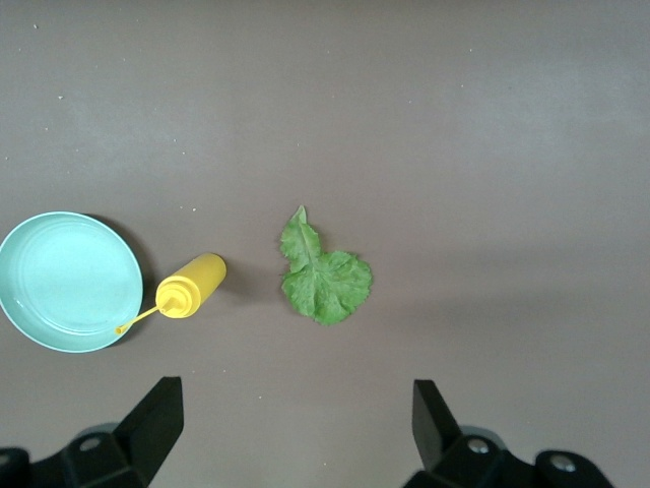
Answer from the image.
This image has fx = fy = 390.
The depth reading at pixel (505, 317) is 0.571 metres.
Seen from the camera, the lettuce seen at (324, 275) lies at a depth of 0.550 metres.
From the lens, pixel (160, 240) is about 0.547 metres away.
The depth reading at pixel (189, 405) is 0.590 metres.
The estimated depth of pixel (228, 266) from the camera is 0.554 metres.
